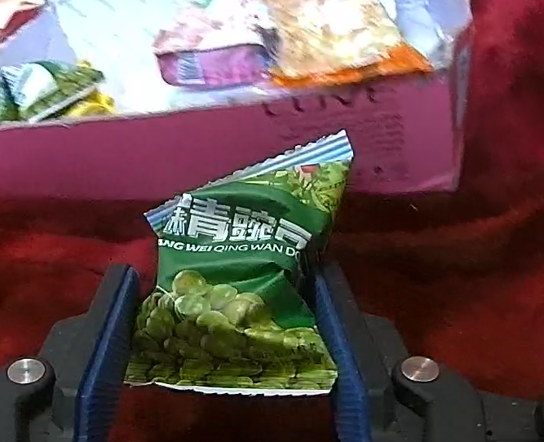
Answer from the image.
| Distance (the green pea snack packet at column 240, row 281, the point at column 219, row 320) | 11 millimeters |
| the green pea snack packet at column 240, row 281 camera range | 107 millimeters |
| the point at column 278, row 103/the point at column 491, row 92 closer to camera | the point at column 278, row 103 |
